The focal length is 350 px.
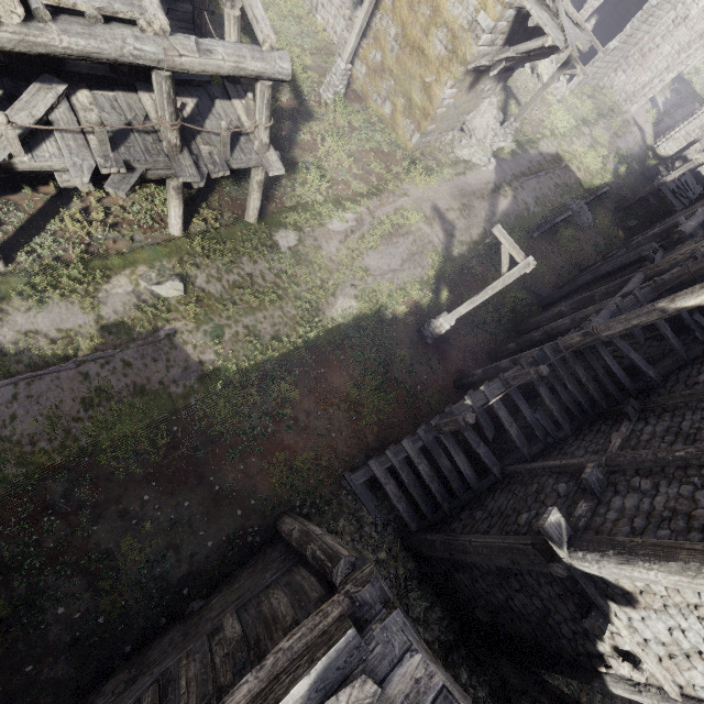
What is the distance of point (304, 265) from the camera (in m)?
12.3

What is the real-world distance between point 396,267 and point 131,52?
9.74 metres

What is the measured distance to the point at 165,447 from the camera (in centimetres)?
870

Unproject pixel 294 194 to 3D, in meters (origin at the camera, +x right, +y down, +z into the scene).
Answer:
(-2.25, -6.14, 13.70)

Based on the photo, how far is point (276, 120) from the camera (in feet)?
48.5

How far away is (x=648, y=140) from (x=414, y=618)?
3784 centimetres

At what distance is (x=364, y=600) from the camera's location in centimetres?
441

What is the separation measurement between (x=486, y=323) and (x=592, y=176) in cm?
1667

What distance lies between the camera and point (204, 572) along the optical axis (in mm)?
7949

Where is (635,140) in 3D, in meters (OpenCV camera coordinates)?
(22.08, -16.51, 27.44)

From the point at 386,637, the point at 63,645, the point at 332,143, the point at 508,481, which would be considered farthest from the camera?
the point at 332,143

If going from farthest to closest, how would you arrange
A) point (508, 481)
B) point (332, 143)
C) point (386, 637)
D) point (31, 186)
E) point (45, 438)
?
1. point (332, 143)
2. point (31, 186)
3. point (508, 481)
4. point (45, 438)
5. point (386, 637)

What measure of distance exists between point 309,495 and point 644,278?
1227 cm

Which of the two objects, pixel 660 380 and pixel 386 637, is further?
pixel 660 380

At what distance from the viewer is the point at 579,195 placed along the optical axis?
72.4ft

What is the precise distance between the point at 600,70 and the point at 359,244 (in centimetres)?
2819

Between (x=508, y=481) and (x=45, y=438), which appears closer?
(x=45, y=438)

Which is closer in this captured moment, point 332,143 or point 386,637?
point 386,637

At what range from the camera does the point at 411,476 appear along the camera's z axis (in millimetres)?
9930

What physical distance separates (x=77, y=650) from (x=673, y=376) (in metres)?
14.7

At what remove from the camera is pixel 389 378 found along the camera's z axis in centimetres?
1214

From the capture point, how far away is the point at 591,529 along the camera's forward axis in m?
6.14

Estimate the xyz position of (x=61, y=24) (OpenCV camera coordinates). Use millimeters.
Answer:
(-4956, -5574, 5996)
